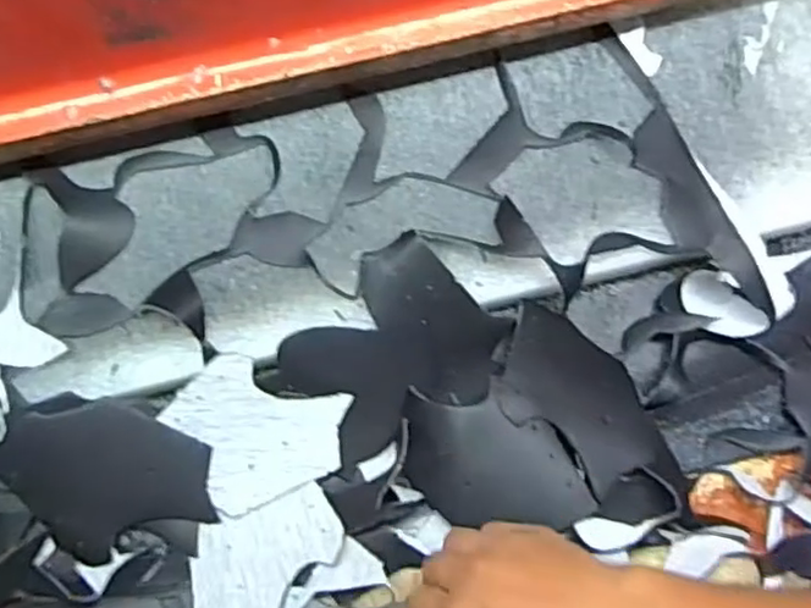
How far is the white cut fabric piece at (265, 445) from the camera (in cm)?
49.3
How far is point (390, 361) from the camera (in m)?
0.486
